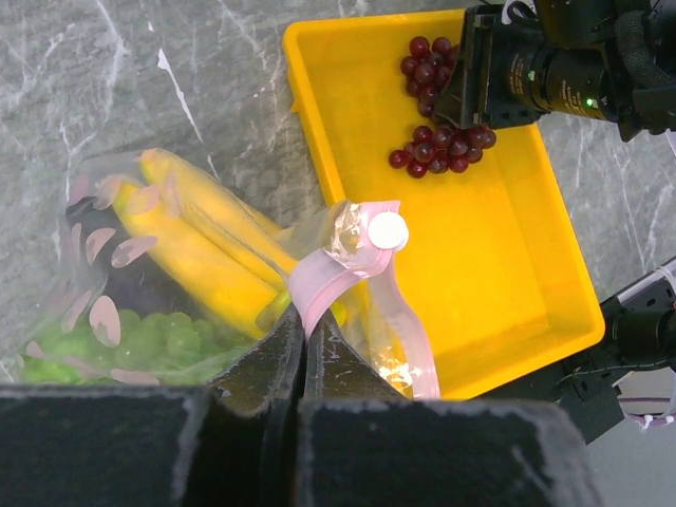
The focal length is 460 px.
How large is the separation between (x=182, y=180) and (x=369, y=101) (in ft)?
0.811

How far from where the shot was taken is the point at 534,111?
1.364ft

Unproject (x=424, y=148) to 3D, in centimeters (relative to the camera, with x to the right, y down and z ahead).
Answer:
(8.7, -10.6, 46.2)

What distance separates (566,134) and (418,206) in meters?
0.244

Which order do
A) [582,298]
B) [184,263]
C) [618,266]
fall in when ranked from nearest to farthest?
[184,263] < [582,298] < [618,266]

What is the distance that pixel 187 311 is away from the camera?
12.48 inches

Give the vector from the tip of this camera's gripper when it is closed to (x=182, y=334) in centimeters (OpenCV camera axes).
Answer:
(-10.1, 3.8, 16.8)

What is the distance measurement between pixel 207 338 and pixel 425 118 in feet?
1.121

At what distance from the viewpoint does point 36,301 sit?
366 millimetres

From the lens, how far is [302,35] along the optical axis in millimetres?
417

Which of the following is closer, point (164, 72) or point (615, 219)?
point (164, 72)

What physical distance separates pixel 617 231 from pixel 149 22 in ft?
1.932

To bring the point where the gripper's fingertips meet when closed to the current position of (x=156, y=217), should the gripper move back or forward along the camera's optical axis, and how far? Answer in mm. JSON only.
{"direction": "forward", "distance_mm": 170}

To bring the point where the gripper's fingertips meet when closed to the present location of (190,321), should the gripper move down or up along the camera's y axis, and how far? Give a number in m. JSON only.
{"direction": "down", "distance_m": 0.029}

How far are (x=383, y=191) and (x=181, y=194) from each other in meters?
0.227

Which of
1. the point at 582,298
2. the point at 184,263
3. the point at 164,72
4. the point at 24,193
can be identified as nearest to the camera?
the point at 184,263

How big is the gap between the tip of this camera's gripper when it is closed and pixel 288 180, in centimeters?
31.9

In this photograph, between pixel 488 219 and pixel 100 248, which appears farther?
pixel 488 219

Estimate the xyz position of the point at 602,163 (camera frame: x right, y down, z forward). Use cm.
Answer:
(34.2, -11.7, 59.1)

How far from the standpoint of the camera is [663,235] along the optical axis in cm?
60.5

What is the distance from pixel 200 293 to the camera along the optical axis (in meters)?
0.305

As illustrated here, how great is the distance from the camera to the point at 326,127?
1.549ft

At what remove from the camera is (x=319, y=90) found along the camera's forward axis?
476mm

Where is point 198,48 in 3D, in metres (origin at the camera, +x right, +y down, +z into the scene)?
(-0.138, -0.203, 0.446)

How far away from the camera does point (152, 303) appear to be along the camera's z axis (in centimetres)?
32.1

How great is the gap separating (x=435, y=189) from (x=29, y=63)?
406 millimetres

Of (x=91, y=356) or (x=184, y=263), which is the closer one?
(x=184, y=263)
